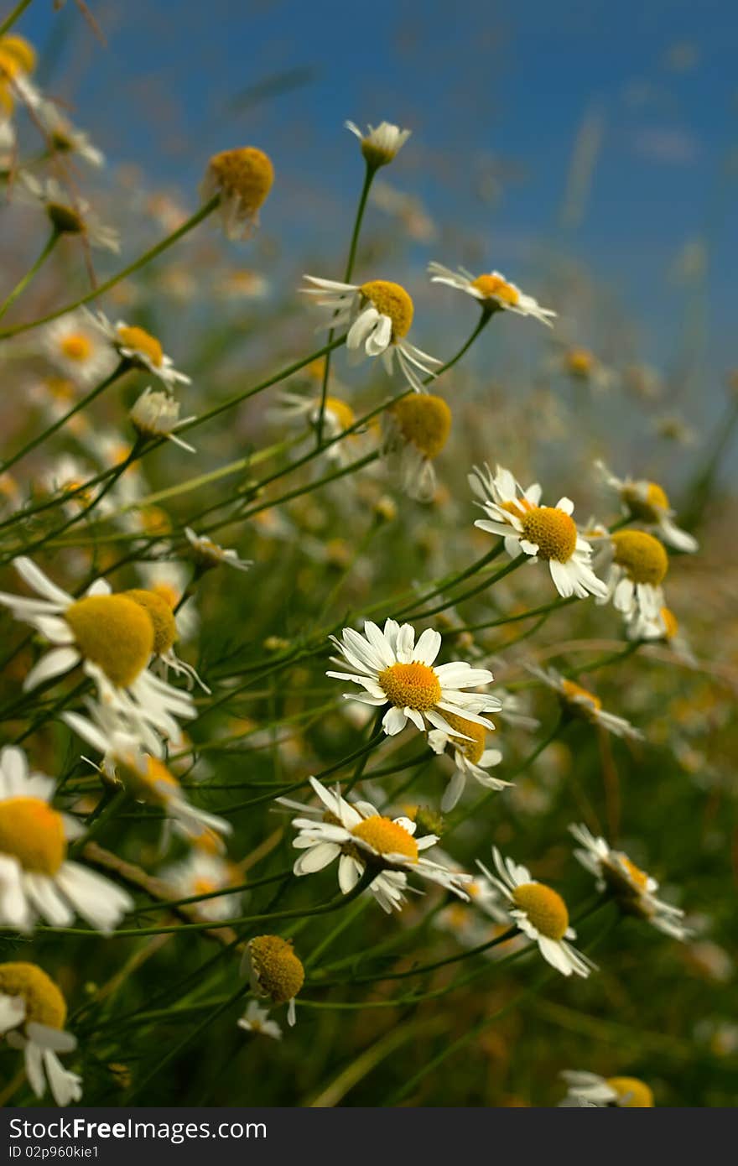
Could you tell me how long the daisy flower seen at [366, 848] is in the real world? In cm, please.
2.7 cm
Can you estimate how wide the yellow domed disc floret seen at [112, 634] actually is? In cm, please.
1.0 cm
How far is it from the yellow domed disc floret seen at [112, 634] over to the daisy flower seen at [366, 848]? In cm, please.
4.6 cm
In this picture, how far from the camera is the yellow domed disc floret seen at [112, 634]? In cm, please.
18.0 cm
